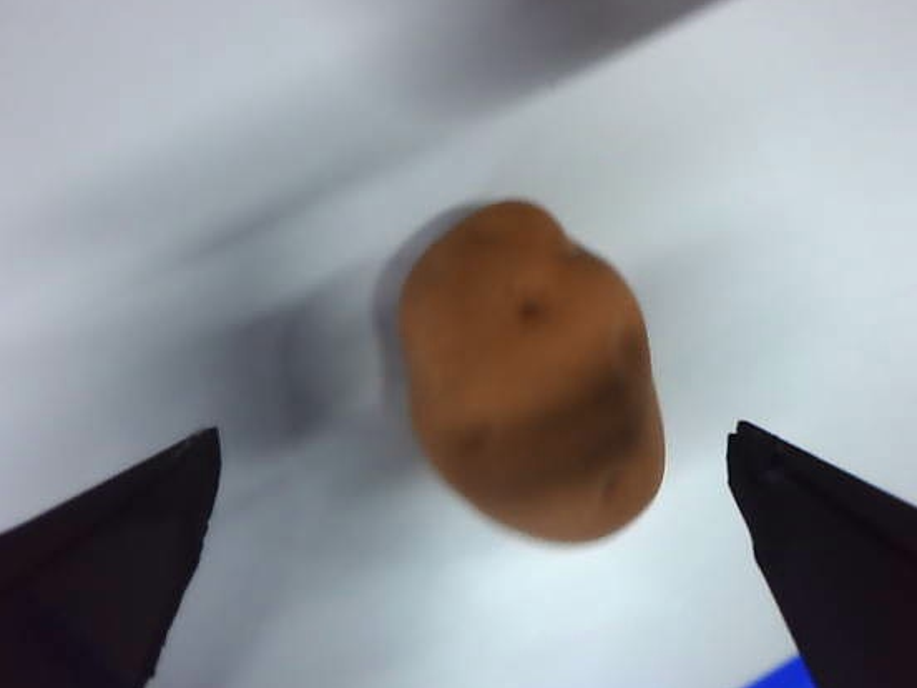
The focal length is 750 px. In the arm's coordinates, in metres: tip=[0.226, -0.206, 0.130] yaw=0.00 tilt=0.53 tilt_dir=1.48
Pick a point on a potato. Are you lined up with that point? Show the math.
Potato: pixel (530, 369)
Going straight down, the gripper lands at: (461, 441)
Offset right in the image: about 0.016 m
Offset up in the image: about 0.018 m
Image right, in the arm's axes = (cos(yaw), sin(yaw)) = (cos(0.00), sin(0.00)) = (1.000, 0.000)
Image up, in the arm's axes = (-sin(yaw), cos(yaw)) = (0.000, 1.000)
Move = offset right * image right + offset up * image up = 0.016 * (1.000, 0.000) + 0.018 * (0.000, 1.000) = (0.016, 0.018) m
New position = tip + move = (0.226, -0.206) + (0.016, 0.018) = (0.242, -0.188) m
Distance to move = sqrt(0.016^2 + 0.018^2) = 0.024 m
Lined up (within 0.02 m)? 0.024 >= 0.02, so no
